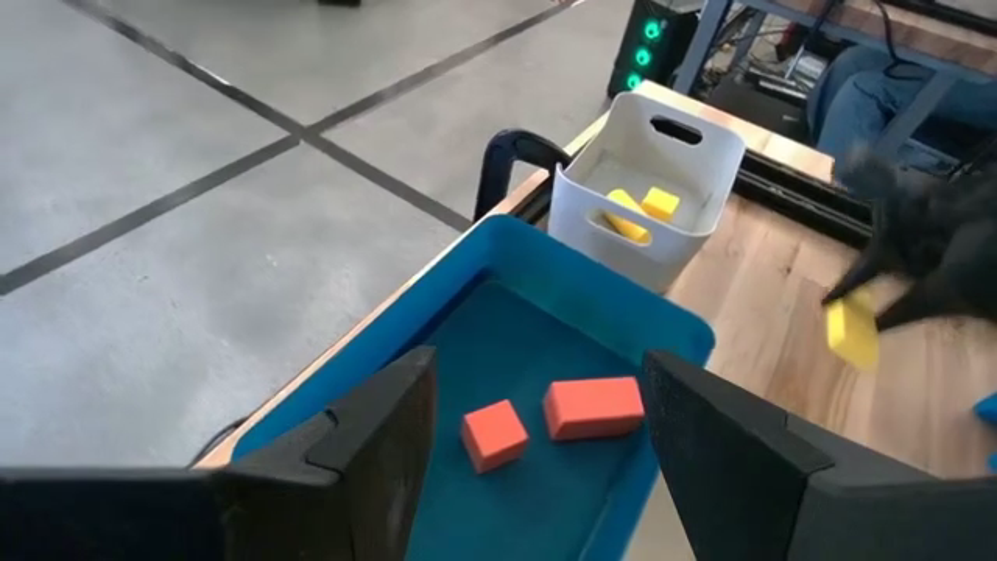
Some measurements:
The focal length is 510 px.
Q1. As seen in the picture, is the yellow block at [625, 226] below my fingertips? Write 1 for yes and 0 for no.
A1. 0

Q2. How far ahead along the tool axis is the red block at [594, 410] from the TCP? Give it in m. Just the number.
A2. 0.184

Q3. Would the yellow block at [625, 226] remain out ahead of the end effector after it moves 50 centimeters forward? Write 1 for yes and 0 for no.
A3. 0

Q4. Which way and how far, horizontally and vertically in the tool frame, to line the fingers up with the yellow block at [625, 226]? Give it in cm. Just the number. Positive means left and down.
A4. -9.0, 4.1

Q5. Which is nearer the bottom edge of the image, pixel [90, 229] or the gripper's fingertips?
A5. the gripper's fingertips

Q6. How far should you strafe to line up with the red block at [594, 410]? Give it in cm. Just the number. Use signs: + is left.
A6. -4.9

